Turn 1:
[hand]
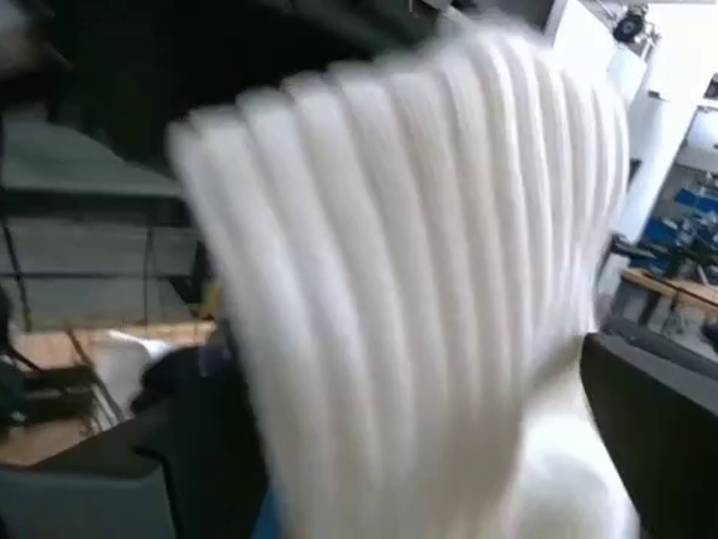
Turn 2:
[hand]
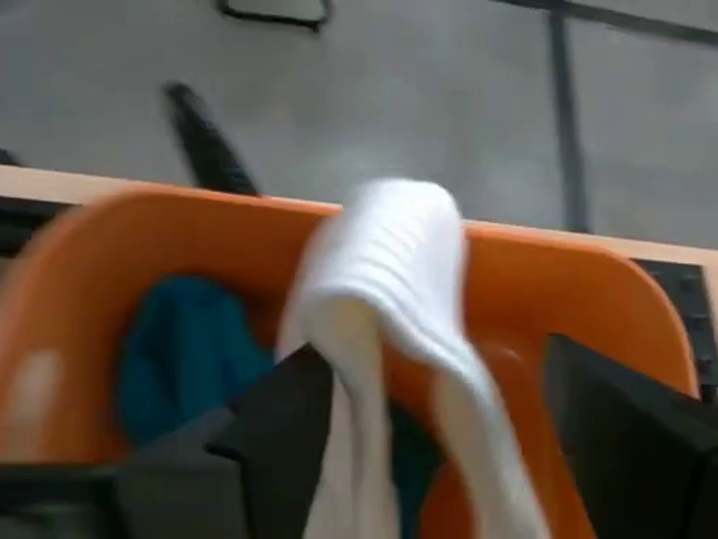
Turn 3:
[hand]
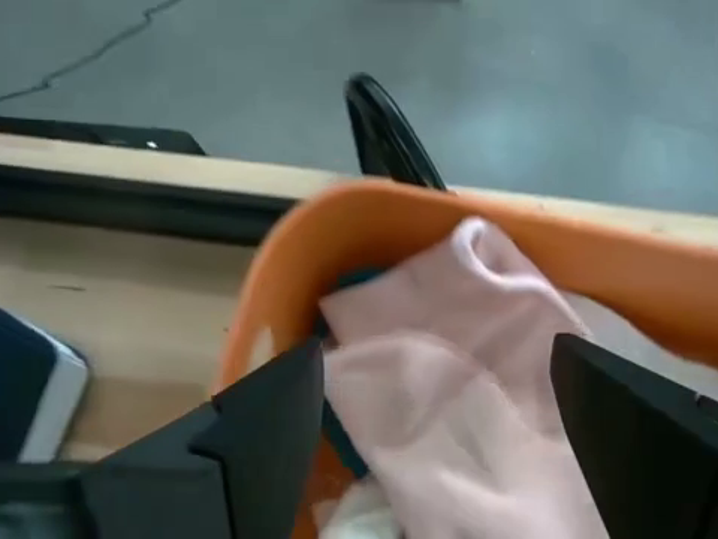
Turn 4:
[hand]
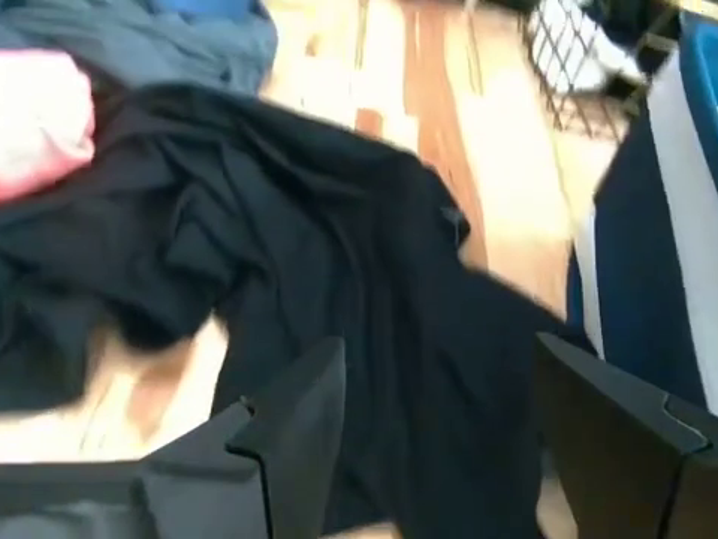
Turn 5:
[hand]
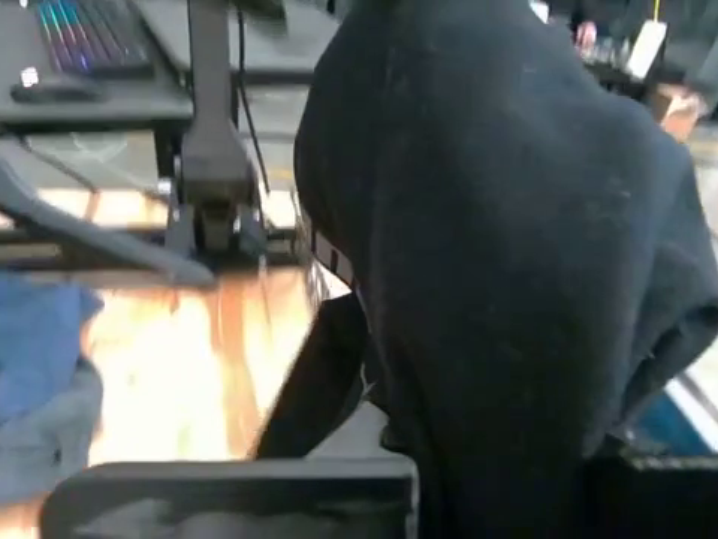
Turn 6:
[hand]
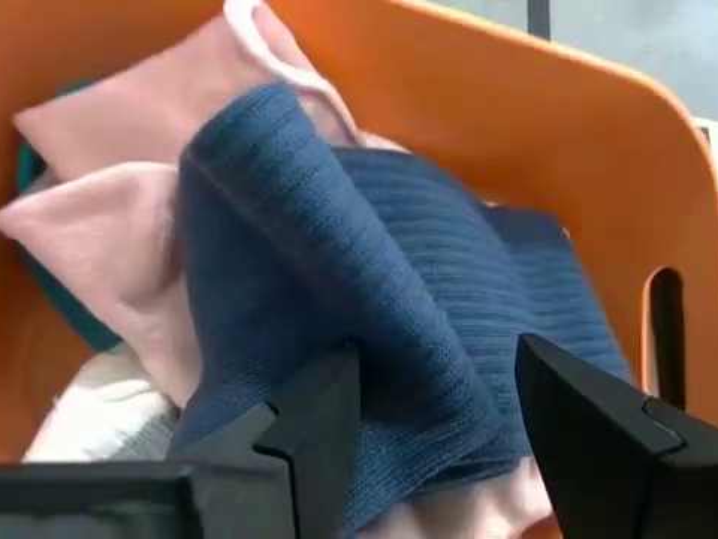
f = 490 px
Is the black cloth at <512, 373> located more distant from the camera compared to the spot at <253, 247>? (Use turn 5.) no
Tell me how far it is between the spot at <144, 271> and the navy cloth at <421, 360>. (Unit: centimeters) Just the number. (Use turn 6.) 7
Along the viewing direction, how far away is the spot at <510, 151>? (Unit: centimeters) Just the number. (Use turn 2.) 131
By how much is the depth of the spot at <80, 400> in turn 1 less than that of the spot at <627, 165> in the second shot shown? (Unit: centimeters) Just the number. 79
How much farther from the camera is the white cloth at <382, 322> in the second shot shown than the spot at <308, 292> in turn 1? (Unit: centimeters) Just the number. 3
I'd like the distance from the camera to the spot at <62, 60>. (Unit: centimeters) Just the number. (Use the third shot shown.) 137
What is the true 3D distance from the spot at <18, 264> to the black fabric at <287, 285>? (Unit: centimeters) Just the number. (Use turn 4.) 10
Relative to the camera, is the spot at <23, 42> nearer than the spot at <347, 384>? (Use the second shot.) no
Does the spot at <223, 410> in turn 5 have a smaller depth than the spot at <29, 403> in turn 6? no
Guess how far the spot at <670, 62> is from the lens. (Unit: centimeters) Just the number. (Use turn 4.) 22
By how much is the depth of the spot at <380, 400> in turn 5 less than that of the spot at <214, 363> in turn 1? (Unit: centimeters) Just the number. 43
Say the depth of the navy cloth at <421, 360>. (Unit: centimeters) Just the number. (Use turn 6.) 10
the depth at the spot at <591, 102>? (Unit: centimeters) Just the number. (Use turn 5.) 8
